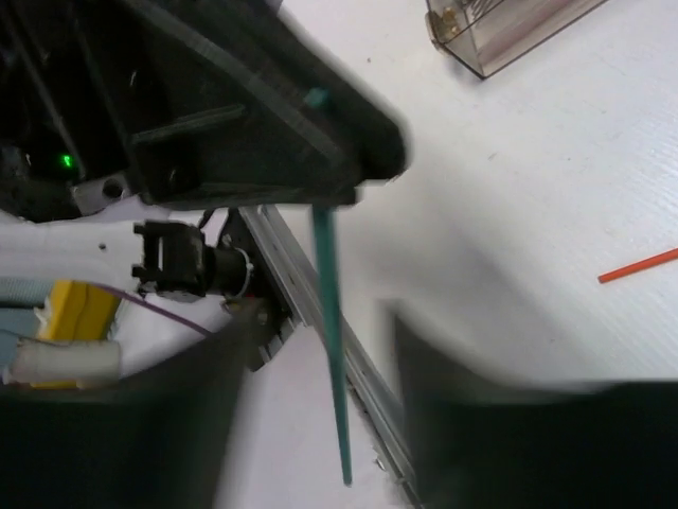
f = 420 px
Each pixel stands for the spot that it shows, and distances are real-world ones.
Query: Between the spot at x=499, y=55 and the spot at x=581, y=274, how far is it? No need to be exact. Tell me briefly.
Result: Somewhere around 18cm.
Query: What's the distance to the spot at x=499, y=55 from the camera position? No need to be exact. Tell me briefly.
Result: Maybe 33cm.
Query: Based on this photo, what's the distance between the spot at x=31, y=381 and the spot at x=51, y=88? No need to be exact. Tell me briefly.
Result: Straight line: 84cm.
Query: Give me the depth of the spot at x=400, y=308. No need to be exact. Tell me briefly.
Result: Around 37cm.
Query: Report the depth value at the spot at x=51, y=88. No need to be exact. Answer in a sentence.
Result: That's 13cm.
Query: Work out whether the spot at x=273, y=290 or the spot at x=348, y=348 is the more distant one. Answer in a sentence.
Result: The spot at x=273, y=290 is deeper.
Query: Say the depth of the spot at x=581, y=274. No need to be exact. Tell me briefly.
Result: Roughly 27cm from the viewpoint.
